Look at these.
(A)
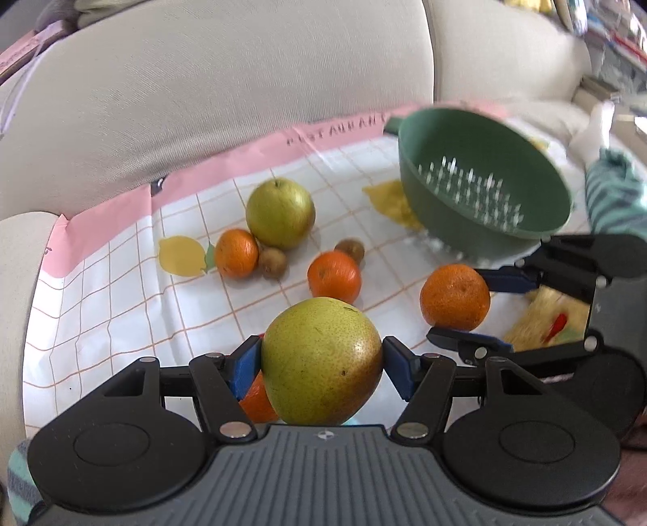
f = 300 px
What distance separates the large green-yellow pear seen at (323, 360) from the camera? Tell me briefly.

Approximately 121 millimeters.

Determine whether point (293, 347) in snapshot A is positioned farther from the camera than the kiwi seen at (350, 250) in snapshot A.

No

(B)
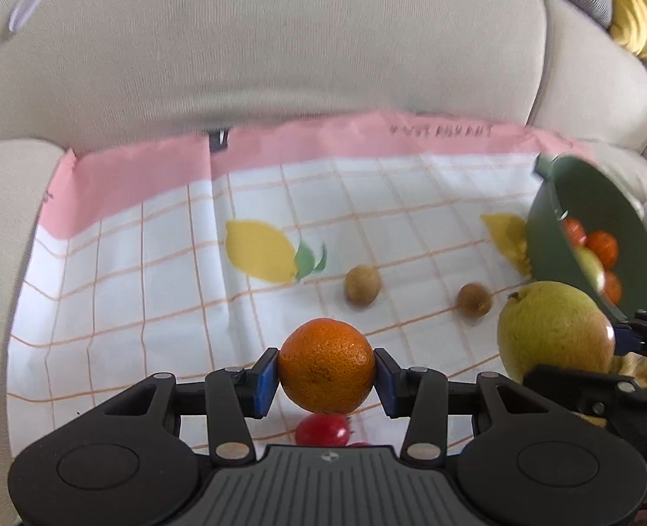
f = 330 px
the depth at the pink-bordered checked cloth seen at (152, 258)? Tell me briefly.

Maybe 237 millimeters.

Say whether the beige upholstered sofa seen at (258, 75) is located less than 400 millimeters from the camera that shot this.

Yes

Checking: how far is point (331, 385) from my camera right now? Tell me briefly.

About 120 millimeters.

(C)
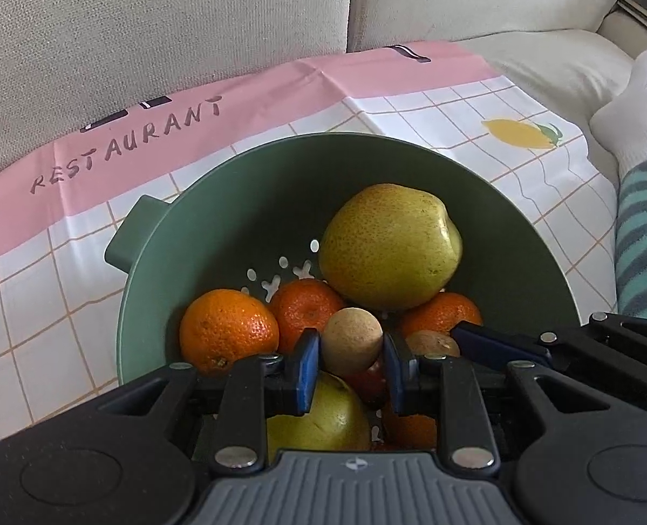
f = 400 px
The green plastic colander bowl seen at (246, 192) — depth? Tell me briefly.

185 millimeters from the camera.

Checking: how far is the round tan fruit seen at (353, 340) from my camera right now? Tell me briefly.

The camera is 139 millimeters from the round tan fruit seen at (353, 340).

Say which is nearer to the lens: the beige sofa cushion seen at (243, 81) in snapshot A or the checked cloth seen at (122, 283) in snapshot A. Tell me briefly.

Closer: the checked cloth

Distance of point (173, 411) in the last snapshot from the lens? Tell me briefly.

I'd say 77 millimeters.

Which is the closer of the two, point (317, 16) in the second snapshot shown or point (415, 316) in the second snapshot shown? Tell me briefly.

I'd say point (415, 316) in the second snapshot shown.

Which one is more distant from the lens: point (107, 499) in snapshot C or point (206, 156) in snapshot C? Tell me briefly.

Farther: point (206, 156) in snapshot C

